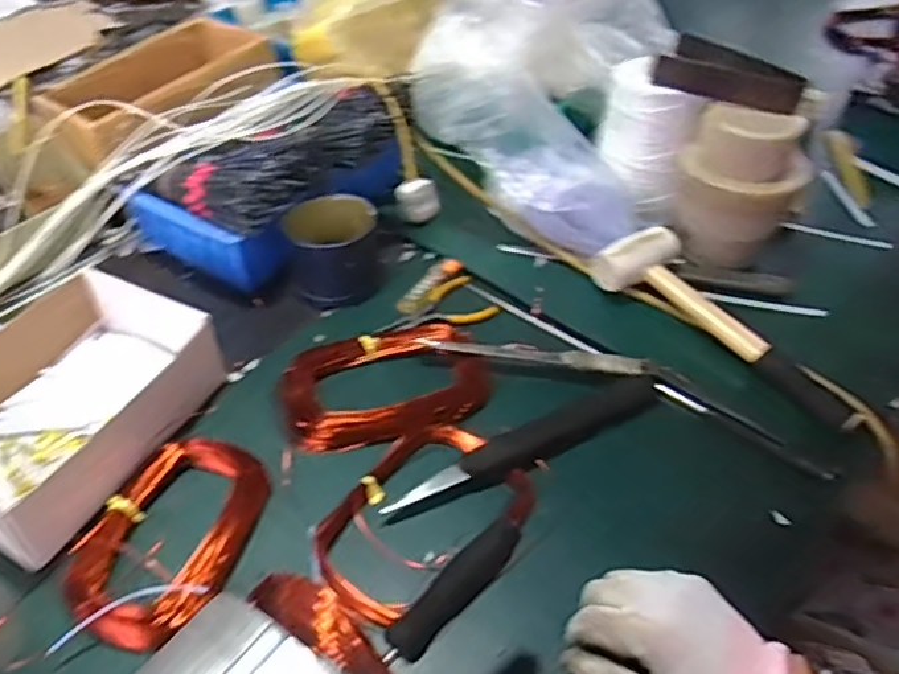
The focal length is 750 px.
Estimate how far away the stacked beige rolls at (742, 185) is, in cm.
73.6
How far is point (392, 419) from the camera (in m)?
0.67
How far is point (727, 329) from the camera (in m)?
0.66
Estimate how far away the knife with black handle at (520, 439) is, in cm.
63.0
